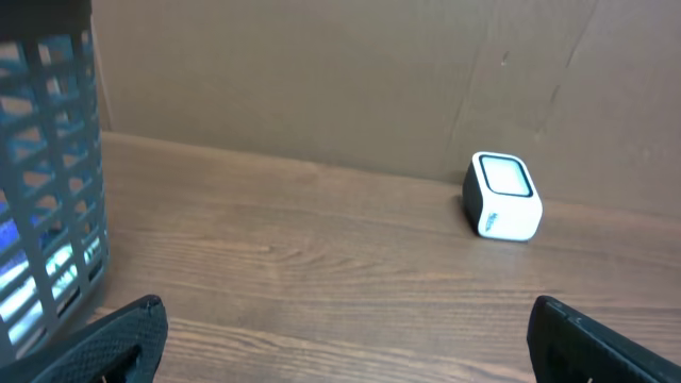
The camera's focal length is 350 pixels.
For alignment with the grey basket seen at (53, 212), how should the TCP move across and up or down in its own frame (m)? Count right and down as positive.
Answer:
-0.190, 0.039
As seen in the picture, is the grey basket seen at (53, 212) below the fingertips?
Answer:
no
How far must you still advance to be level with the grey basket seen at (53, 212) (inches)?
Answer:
4.9
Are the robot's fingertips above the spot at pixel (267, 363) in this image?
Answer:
yes
